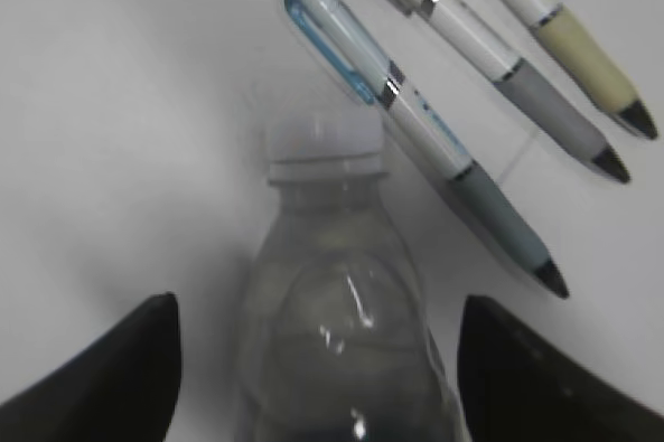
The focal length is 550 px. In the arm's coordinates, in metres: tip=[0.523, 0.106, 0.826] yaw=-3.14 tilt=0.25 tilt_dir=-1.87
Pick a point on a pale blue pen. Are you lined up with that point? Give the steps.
Pale blue pen: pixel (317, 9)
Where the gripper would land: (299, 272)
Gap right in the picture ≈ 0.005 m
Gap up in the picture ≈ 0.085 m
Picture right, in the arm's axes = (cos(yaw), sin(yaw)) = (cos(-3.14), sin(-3.14)) = (-1.000, -0.002)
Picture up, in the arm's axes = (-sin(yaw), cos(yaw)) = (0.002, -1.000)
Move = gap right · picture right + gap up · picture up = 0.005 · (-1.000, -0.002) + 0.085 · (0.002, -1.000) = (-0.005, -0.085) m
Target = tip + move = (0.523, 0.106) + (-0.005, -0.085) = (0.518, 0.021) m
Length of the move = √((-0.005)² + (-0.085)²) = 0.085 m
Lined up (within 0.02 m)? 0.085 ≥ 0.02, so no
